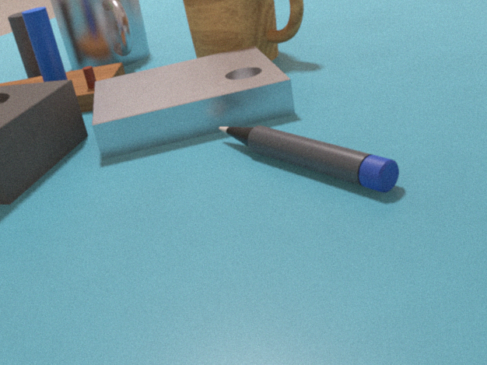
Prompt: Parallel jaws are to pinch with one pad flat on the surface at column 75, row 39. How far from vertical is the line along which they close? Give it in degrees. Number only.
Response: 89

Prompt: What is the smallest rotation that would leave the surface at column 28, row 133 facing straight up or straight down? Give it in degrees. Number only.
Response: 90

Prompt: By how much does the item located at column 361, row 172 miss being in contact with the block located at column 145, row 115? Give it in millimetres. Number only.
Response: 12

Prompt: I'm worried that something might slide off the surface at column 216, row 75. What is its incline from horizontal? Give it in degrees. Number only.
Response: 0

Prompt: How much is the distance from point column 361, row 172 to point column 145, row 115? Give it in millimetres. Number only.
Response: 135

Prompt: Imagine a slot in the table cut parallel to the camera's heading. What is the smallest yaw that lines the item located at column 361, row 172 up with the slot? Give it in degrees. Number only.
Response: 37

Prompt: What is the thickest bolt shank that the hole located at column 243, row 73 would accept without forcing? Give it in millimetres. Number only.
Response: 23

